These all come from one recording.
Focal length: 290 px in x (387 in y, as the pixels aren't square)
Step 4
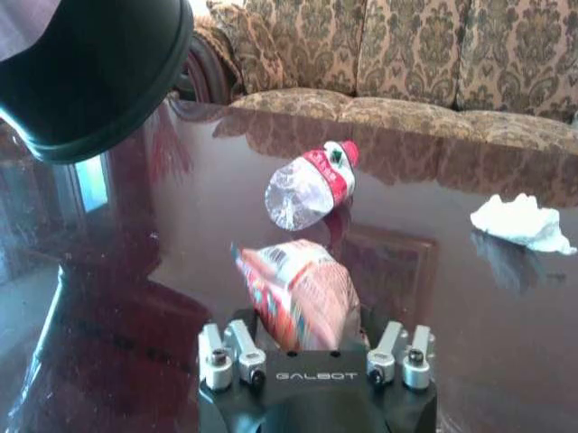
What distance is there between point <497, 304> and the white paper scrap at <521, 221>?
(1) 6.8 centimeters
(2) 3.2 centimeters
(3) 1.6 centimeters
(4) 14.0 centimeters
(4)

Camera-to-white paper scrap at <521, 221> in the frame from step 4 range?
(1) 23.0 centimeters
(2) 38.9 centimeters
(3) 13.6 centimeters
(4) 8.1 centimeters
(2)

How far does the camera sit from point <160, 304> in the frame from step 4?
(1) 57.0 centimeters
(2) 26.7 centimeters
(2)

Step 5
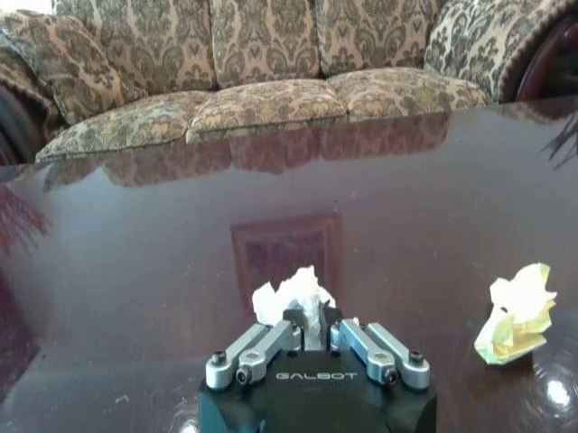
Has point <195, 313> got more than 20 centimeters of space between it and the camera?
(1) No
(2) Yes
(2)

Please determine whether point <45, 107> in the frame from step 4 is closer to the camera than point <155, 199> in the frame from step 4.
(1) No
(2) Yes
(2)

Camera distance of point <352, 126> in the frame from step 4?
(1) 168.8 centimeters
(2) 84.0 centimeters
(2)

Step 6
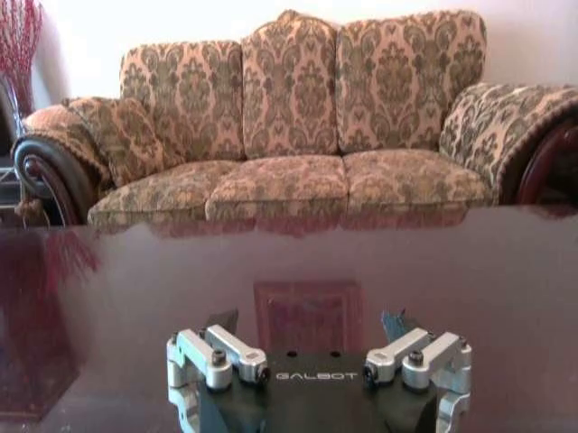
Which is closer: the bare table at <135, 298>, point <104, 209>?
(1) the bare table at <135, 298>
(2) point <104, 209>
(1)

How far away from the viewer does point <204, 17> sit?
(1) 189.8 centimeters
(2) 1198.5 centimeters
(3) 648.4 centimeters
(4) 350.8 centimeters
(1)

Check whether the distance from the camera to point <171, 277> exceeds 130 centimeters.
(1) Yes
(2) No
(2)

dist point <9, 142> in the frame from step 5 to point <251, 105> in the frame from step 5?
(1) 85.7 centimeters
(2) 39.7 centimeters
(1)

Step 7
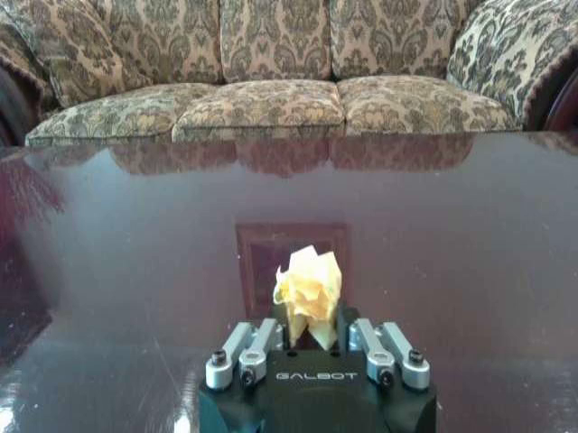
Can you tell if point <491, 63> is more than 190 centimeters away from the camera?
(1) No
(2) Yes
(1)

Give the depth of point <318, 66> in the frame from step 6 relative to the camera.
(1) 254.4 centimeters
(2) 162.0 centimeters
(2)

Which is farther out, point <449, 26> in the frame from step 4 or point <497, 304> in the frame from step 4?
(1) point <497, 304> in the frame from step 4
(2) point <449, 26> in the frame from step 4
(2)

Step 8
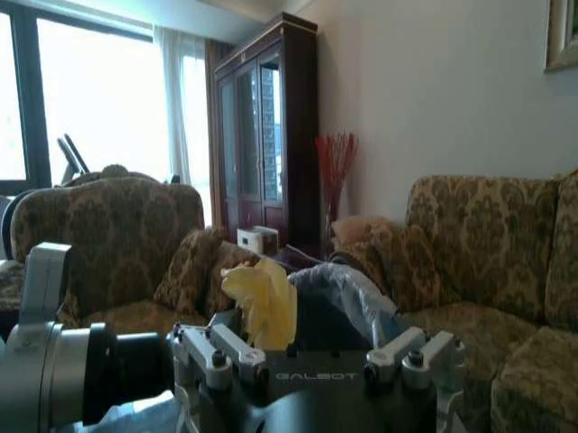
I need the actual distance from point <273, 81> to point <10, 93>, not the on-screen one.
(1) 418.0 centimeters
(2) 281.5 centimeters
(2)

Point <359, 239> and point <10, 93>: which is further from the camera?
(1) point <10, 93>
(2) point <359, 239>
(1)

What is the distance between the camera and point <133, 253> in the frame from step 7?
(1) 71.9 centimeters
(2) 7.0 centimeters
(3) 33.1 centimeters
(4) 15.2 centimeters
(3)

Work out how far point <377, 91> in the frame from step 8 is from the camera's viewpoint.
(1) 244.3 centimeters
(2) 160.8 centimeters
(1)

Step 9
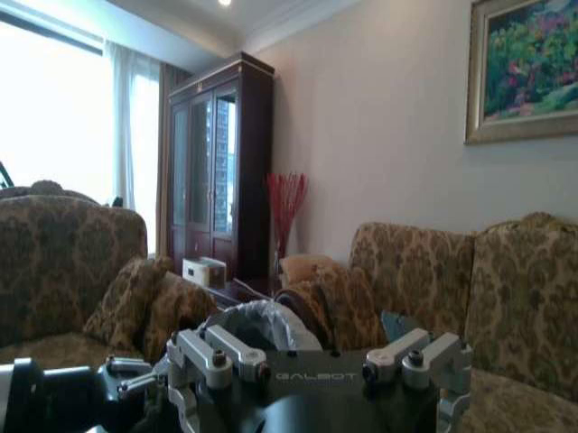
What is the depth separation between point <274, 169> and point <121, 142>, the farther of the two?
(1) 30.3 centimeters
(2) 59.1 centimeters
(2)

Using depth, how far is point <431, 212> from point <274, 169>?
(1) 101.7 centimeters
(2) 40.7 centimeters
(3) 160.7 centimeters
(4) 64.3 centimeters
(3)

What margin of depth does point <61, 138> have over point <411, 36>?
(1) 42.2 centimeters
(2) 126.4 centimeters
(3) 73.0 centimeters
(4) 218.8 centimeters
(2)

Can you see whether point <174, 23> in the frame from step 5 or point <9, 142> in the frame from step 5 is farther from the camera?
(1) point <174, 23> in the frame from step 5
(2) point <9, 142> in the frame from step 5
(1)

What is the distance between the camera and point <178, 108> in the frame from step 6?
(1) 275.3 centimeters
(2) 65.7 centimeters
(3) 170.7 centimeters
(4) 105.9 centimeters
(3)

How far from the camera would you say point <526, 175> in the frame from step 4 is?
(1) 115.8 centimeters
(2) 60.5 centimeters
(2)

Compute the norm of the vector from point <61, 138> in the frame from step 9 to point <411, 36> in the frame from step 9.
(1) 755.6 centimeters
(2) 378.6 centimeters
(2)

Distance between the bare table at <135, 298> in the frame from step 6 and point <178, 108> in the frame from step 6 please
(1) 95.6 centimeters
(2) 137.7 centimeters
(2)

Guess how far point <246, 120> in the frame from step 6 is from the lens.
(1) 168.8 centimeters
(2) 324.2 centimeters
(1)

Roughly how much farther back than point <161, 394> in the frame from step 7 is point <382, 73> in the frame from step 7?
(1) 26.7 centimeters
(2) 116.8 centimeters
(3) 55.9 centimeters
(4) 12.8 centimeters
(2)

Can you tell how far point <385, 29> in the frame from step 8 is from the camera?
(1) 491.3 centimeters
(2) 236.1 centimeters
(2)

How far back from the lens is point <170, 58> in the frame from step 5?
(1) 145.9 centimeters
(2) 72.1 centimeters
(1)

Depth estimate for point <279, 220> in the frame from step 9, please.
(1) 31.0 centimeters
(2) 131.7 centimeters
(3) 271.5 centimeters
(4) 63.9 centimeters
(3)

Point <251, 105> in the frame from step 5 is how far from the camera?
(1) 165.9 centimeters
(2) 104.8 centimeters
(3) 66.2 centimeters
(2)

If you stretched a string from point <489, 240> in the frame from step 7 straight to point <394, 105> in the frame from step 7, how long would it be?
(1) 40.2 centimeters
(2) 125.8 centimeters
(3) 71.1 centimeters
(3)

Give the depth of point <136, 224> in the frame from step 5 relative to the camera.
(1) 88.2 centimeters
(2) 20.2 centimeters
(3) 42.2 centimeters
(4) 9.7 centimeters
(3)

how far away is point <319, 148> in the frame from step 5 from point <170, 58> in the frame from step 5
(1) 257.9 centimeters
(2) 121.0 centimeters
(2)

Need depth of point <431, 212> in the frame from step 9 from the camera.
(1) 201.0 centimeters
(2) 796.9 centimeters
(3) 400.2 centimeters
(1)

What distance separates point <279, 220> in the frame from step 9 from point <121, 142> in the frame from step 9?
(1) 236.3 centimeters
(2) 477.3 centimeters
(1)

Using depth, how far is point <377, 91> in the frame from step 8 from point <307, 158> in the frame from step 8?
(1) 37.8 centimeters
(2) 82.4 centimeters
(2)

